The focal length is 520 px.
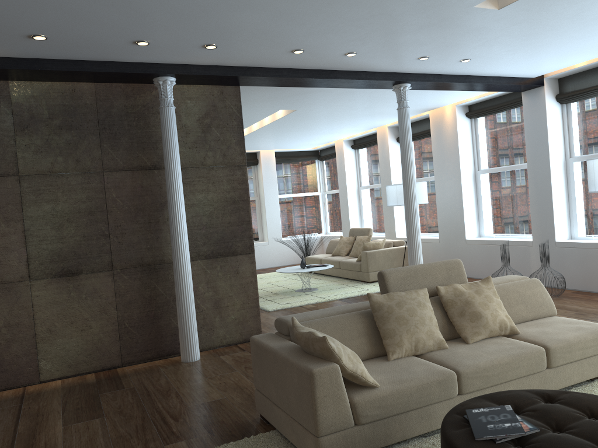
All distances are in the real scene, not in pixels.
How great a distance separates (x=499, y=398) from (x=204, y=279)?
3.59 m

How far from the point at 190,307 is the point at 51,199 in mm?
1710

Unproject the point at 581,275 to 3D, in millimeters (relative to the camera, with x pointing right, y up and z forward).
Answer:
(3852, -697, 7066)

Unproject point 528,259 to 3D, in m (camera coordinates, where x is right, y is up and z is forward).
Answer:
(3.47, -0.54, 7.84)

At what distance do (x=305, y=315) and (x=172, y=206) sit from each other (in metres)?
2.19

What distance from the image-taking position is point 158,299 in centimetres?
545

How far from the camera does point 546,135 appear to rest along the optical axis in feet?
24.1

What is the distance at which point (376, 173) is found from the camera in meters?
12.0

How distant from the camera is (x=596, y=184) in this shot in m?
5.45

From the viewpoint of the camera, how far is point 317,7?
3.99 metres

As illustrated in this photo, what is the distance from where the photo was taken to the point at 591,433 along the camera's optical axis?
90.5 inches

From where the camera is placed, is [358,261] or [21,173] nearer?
[21,173]

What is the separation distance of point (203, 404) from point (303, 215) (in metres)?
10.2

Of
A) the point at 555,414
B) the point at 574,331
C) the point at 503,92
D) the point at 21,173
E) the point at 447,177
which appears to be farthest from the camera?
the point at 447,177

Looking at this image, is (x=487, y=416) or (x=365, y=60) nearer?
(x=487, y=416)

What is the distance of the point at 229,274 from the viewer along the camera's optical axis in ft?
19.0

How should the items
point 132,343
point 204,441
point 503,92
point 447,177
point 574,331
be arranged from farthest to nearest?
point 447,177 → point 503,92 → point 132,343 → point 574,331 → point 204,441

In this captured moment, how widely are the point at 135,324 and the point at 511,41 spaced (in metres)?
4.86

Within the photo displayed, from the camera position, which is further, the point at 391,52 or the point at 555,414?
the point at 391,52

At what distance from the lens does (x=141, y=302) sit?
5.38 meters

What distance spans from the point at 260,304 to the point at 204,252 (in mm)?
2661

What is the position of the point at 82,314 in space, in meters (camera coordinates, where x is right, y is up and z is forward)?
(-2.15, -0.90, 5.14)

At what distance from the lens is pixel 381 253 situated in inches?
368
